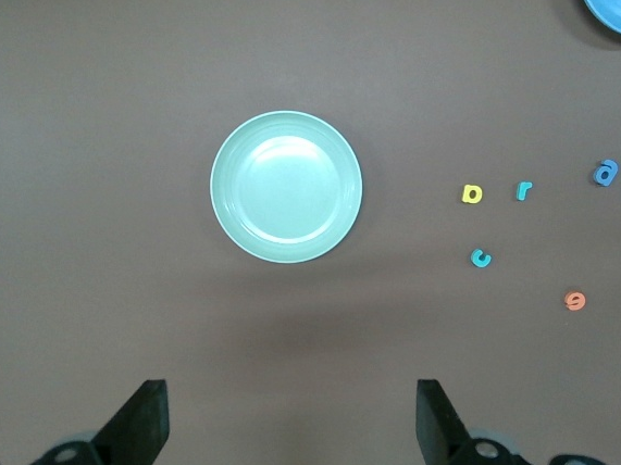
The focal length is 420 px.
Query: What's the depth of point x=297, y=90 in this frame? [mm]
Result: Approx. 556mm
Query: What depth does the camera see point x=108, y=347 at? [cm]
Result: Approx. 61.6cm
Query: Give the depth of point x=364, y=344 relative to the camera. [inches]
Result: Approx. 23.8in
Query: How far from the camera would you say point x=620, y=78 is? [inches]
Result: Approx. 21.3in
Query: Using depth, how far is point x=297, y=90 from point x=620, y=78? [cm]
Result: Approx. 42.8cm
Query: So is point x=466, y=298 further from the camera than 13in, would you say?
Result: Yes
